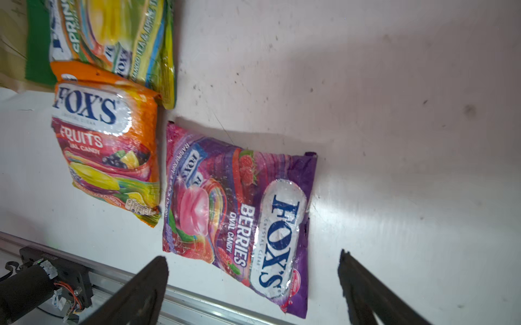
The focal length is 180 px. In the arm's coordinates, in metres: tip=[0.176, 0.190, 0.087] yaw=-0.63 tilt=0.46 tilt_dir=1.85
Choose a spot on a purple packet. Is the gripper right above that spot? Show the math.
Purple packet: at (237, 214)
Going straight down, the gripper lands at: (271, 221)
Offset right in the image ≈ -0.026 m
Offset up in the image ≈ 0.003 m
Image right, in the arm's axes = (cos(yaw), sin(yaw)) = (cos(-0.63), sin(-0.63)) = (0.808, -0.589)
Image up, in the arm's axes = (-sin(yaw), cos(yaw)) = (0.589, 0.808)
Move = offset right * image right + offset up * image up = -0.026 * (0.808, -0.589) + 0.003 * (0.589, 0.808) = (-0.019, 0.018) m
Goal = tip + move = (0.176, 0.190) + (-0.019, 0.018) = (0.157, 0.208) m
Distance to move = sqrt((-0.019)^2 + 0.018^2) = 0.026 m
Lined up (within 0.02 m)? 0.026 >= 0.02, so no
